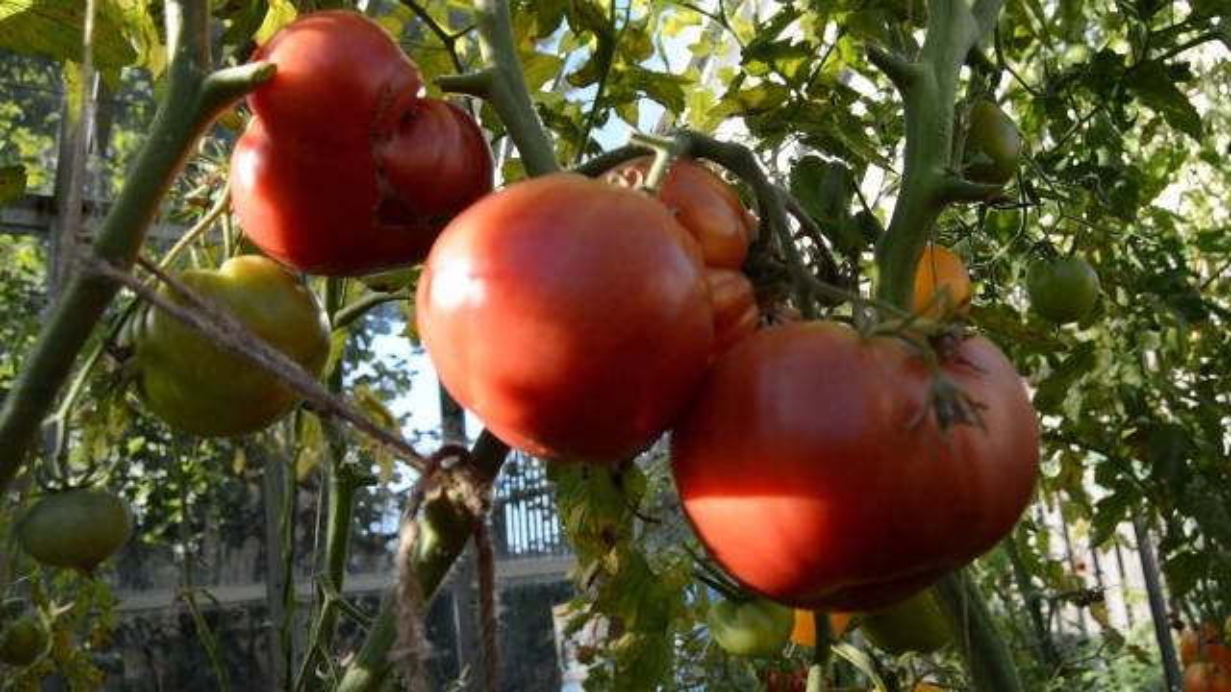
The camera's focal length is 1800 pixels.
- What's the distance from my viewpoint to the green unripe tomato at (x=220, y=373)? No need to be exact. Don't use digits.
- sixty-two centimetres
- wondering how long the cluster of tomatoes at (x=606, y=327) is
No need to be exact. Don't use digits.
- twenty-four centimetres
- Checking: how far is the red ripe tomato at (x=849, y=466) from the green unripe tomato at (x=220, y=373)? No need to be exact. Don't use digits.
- twenty-four centimetres
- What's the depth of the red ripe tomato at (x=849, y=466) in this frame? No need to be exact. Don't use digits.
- fifty centimetres
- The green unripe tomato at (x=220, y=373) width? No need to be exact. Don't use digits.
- seven centimetres
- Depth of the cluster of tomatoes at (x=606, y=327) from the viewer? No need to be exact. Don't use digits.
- fifty centimetres
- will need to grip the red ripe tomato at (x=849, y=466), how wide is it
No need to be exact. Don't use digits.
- ten centimetres
